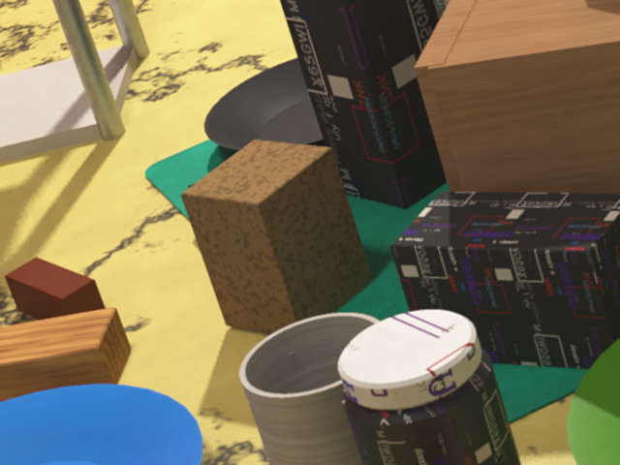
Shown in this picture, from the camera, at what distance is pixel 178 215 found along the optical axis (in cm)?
161.1

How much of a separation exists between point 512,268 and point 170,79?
0.640m

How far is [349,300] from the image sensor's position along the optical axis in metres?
1.424

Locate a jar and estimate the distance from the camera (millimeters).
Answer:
[424,394], 1070 millimeters

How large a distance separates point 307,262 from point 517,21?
194 mm

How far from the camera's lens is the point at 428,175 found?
1519mm

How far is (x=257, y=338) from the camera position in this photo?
1418 mm

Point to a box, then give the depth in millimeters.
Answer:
(277,235), 1370 millimeters

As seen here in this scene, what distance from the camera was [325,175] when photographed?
1.396 metres

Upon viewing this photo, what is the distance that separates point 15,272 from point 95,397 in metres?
0.197

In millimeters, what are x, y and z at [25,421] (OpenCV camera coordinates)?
(-168, 112, 1372)

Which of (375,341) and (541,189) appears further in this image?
(541,189)

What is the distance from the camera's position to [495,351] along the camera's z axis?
4.268 feet

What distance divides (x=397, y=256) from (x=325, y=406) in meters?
0.170

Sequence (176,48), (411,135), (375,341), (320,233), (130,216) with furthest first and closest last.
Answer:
1. (176,48)
2. (130,216)
3. (411,135)
4. (320,233)
5. (375,341)

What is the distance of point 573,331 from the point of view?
126.3cm

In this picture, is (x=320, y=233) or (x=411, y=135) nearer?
(x=320, y=233)

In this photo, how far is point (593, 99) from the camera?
128.5 centimetres

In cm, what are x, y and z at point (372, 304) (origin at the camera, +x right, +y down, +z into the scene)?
(3.8, 4.4, 141.1)
